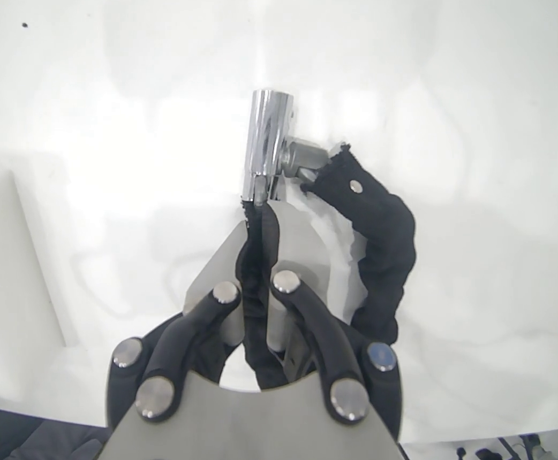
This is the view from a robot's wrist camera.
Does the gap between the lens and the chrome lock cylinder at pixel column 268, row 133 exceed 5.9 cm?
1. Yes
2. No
1

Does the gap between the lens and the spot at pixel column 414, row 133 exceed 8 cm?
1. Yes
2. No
1

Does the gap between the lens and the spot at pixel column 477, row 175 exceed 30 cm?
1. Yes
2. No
2

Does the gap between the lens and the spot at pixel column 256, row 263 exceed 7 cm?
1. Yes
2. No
1

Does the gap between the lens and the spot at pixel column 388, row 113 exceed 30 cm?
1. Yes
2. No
2

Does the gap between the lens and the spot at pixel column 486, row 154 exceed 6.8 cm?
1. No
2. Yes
2

